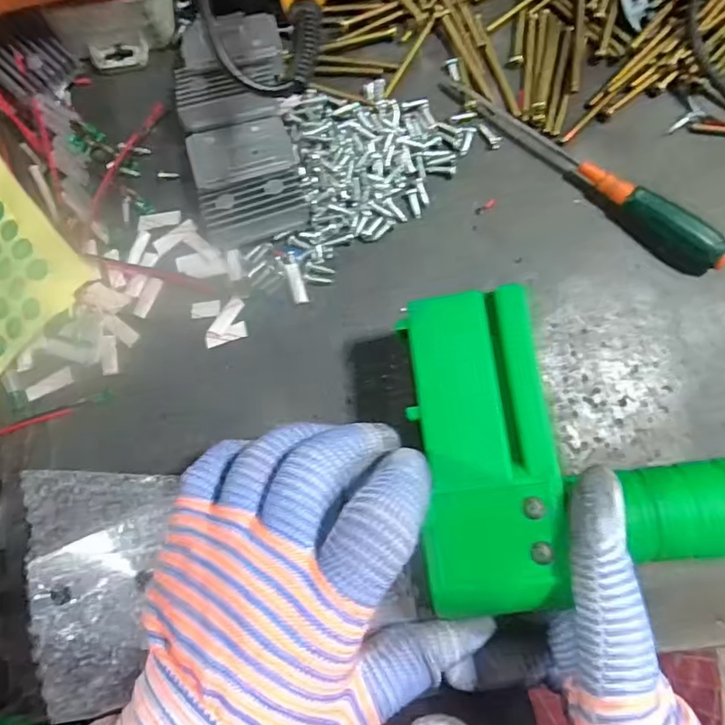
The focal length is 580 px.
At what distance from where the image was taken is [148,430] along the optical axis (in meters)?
0.252

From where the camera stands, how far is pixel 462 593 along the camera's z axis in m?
0.198

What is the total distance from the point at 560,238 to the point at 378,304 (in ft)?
0.300

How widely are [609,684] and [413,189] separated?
209mm

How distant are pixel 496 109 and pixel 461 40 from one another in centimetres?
4.0

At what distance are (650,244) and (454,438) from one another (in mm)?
143

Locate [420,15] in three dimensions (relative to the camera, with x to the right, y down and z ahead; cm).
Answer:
(2.9, -17.1, 28.7)

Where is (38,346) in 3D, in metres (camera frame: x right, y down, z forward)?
(-0.146, -0.007, 0.258)

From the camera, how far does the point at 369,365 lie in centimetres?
26.3

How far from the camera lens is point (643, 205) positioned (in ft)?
0.874

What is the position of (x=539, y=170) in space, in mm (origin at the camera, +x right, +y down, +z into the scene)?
(85, -92, 282)

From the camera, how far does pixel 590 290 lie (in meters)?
0.271

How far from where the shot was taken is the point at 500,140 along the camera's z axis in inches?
11.12

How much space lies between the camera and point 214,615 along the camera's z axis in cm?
18.0

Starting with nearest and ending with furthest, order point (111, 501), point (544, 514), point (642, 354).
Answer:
point (544, 514) → point (111, 501) → point (642, 354)

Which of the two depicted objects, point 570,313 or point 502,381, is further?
point 570,313

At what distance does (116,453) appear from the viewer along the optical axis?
0.248 meters

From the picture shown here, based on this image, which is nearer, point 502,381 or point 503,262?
point 502,381

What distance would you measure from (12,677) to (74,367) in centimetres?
13.1

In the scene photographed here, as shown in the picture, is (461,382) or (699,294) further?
(699,294)

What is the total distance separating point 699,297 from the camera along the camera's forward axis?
271mm

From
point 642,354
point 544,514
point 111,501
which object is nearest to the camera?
point 544,514

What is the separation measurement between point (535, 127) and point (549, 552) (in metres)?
0.198
